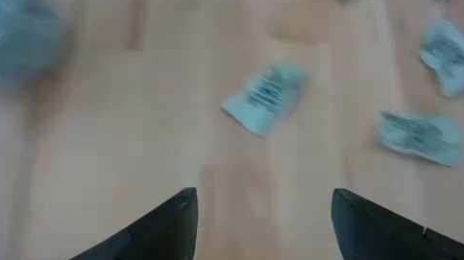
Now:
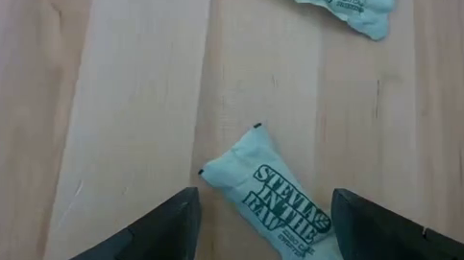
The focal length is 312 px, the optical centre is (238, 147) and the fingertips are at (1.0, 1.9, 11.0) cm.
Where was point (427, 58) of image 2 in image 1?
out of view
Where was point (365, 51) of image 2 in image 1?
[448, 175]
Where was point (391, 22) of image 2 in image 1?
[461, 152]
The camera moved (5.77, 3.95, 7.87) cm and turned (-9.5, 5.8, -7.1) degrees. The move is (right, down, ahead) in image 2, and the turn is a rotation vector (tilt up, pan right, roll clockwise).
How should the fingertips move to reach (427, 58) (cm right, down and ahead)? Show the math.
Match in image 1: out of view, so can't triangulate
Estimated depth: about 13.3 cm
Right of the camera: about 8.2 cm
Down from the camera: about -3.9 cm
Offset = (right, down, depth) - fingertips = (8.2, -3.9, 13.3) - (1.0, 1.9, 11.0) = (7.2, -5.8, 2.3) cm
Is that point where the fingertips would close? no
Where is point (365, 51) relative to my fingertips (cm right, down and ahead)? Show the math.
Match in image 1: (448, 175)
Lens distortion: small
Without the rotation = (448, 175) rotated by (9.5, -5.8, 7.1) degrees = (402, 145)
Parallax in y = 145 - 51 = 94 px
Pixels from centre = 145 - 147 = -2 px
Depth = (focal length * move down - pixels from centre * move ahead) / parallax = (312 * 3.95 - (-2) * 7.87) / 94 = (1232.4 - (-15.74)) / 94 = 1248.14 / 94 = 13.3 cm
Right of the camera = (x - centre x) * depth / focal length = (365 - 238) * 13.3 / 312 = 5.4 cm
Down from the camera = (y - centre y) * depth / focal length = (51 - 147) * 13.3 / 312 = -4.1 cm
Offset = (right, down, depth) - fingertips = (5.4, -4.1, 13.3) - (1.0, 1.9, 11.0) = (4.4, -6.0, 2.3) cm
Is that point where the fingertips would close? no
